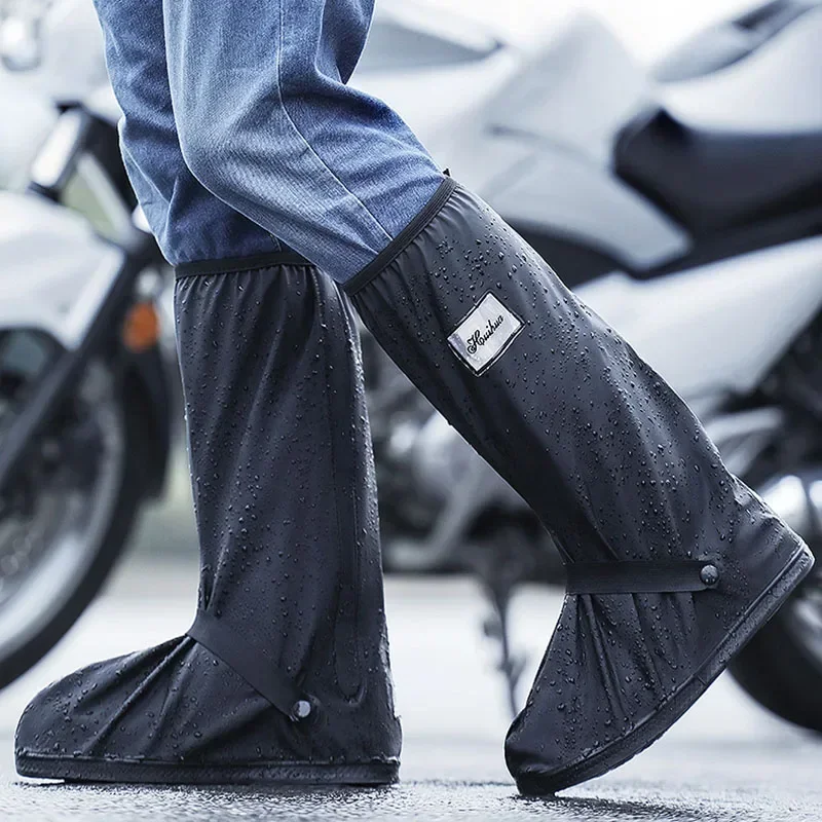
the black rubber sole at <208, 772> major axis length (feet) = 1.0
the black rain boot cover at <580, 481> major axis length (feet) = 1.5
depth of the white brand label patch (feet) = 6.5
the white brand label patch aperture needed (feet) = 0.2
